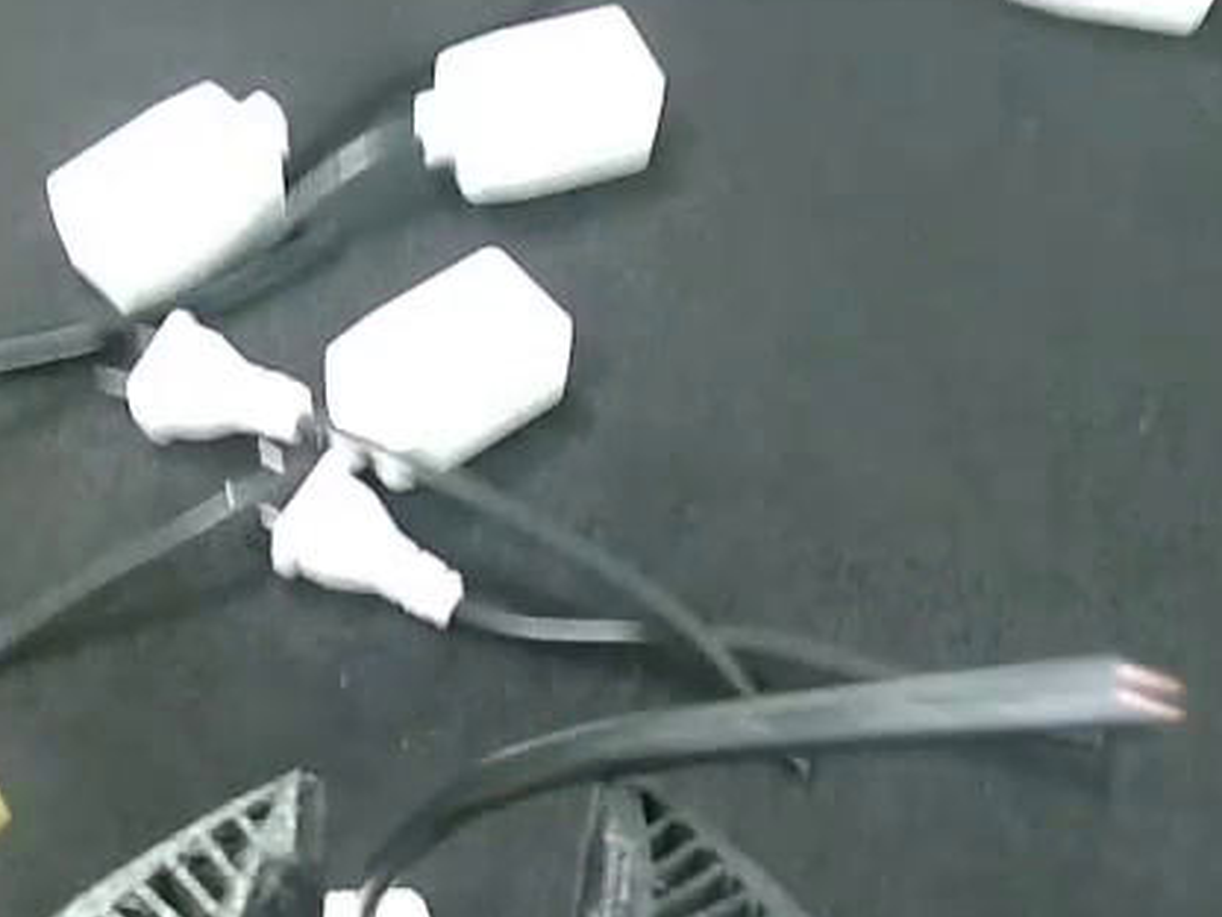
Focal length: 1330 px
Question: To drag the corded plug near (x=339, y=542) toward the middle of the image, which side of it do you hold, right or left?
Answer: right

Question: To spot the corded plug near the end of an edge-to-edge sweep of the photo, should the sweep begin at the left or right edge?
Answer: right

